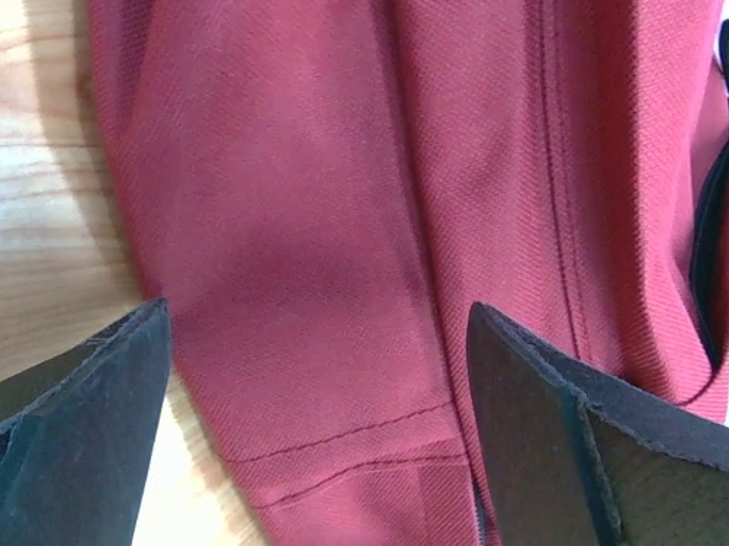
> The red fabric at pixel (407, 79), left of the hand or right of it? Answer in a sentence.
I'm going with right.
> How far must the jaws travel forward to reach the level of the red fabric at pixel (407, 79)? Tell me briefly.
Estimated 44 millimeters.
